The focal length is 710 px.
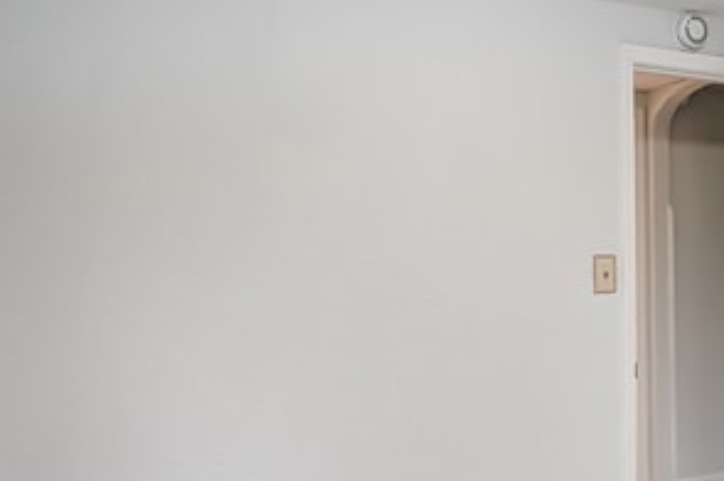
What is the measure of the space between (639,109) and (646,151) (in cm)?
24

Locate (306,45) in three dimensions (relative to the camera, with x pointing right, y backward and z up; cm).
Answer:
(-15, -222, 59)

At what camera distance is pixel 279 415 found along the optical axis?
7.04 ft

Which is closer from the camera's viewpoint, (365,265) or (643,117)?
(365,265)

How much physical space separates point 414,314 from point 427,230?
276mm

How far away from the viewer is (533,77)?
97.0 inches

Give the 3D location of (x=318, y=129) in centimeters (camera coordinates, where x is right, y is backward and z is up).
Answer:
(-12, -221, 34)

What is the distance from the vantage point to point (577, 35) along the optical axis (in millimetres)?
2527

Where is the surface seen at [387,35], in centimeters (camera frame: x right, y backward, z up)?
(10, -230, 65)

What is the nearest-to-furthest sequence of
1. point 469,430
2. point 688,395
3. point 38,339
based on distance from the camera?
point 38,339, point 469,430, point 688,395

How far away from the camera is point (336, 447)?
7.19ft

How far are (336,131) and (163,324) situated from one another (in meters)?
0.76

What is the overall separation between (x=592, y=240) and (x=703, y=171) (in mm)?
1812

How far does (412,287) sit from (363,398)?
38cm

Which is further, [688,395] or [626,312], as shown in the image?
[688,395]

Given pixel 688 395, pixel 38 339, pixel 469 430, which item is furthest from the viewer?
pixel 688 395

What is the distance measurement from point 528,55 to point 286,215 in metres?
1.03

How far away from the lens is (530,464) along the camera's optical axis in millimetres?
2410

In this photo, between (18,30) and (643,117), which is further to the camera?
(643,117)

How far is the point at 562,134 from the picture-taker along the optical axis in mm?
2493

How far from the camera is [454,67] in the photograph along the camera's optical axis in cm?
237

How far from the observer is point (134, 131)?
6.74 ft

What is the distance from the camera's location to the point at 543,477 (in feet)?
7.95
